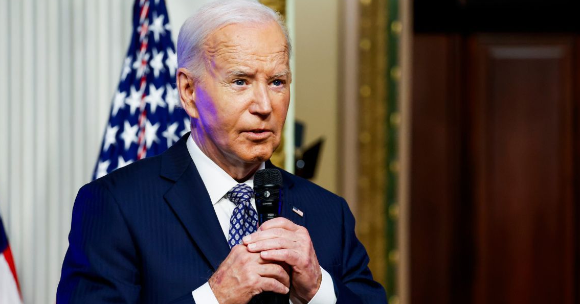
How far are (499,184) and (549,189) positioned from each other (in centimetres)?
31

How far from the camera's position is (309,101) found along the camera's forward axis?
8.49 metres

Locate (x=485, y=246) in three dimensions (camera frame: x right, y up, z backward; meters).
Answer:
(1.16, -0.56, -8.22)

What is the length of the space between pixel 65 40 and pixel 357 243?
2.48 metres

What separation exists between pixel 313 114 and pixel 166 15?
9.97 feet

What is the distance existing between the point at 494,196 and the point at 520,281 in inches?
20.7

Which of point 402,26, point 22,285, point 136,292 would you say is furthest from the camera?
point 402,26

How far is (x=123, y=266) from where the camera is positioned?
9.11 feet

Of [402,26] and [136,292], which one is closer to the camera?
[136,292]

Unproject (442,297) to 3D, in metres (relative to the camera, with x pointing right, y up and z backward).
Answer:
(0.91, -0.87, -8.29)

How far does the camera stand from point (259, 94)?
2934 millimetres

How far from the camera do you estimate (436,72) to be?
27.5 feet

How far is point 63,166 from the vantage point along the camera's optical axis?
18.1 feet

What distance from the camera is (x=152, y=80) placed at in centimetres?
540

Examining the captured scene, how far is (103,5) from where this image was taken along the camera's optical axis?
5.66 m

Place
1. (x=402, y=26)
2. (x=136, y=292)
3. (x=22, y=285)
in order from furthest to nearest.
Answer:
1. (x=402, y=26)
2. (x=22, y=285)
3. (x=136, y=292)

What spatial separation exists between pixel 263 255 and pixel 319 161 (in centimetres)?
594

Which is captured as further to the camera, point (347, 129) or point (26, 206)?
point (347, 129)

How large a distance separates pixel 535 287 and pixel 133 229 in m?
5.75

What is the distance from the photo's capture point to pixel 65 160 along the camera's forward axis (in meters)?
5.51

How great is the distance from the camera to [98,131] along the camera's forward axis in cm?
557

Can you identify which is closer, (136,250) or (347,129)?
(136,250)

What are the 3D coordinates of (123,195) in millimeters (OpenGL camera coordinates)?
(-353, -93, -2940)
